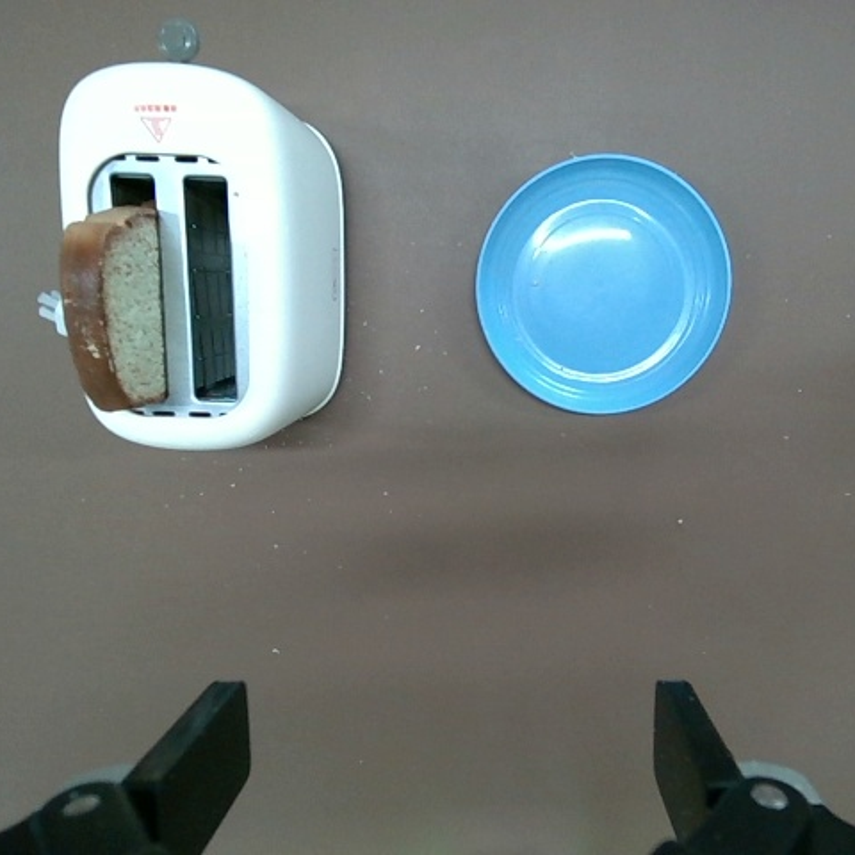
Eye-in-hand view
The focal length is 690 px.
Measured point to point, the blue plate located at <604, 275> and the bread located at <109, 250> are 34.9 centimeters apart.
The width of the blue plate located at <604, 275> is 19.6 centimeters.
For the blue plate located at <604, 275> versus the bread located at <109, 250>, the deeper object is the blue plate.
